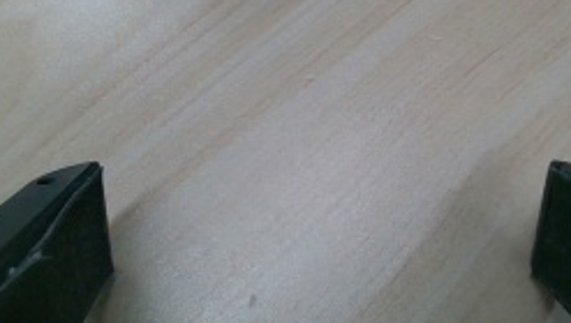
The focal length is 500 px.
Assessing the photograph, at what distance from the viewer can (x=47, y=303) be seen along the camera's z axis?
6.8 centimetres

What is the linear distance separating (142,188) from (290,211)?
33 millimetres

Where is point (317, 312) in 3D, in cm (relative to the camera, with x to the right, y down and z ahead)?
(0.6, 3.0, 9.9)

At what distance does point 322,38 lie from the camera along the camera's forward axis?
129 mm

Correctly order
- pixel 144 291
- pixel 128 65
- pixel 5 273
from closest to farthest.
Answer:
pixel 5 273, pixel 144 291, pixel 128 65

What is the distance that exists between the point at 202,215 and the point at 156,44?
4.8cm

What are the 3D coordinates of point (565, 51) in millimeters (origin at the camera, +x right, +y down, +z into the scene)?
(72, -28, 130)

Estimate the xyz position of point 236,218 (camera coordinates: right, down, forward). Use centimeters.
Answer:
(-1.0, 1.2, 10.7)

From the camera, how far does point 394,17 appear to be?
13.3 centimetres

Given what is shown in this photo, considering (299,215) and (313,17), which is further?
(313,17)

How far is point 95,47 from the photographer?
0.412 feet

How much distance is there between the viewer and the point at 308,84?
12.3cm

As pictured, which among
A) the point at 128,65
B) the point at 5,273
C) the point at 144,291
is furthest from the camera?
the point at 128,65

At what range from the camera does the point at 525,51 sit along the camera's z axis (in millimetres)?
129

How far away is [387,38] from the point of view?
13.0 centimetres

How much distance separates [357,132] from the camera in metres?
0.12

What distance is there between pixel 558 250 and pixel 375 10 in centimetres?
7.7

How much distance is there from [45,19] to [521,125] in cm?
12.2

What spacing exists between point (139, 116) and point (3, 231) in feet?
0.18

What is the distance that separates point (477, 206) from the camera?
11.0 centimetres

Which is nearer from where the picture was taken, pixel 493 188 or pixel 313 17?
pixel 493 188

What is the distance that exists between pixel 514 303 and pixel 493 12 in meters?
0.08

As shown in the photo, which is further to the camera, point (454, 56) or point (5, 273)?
point (454, 56)
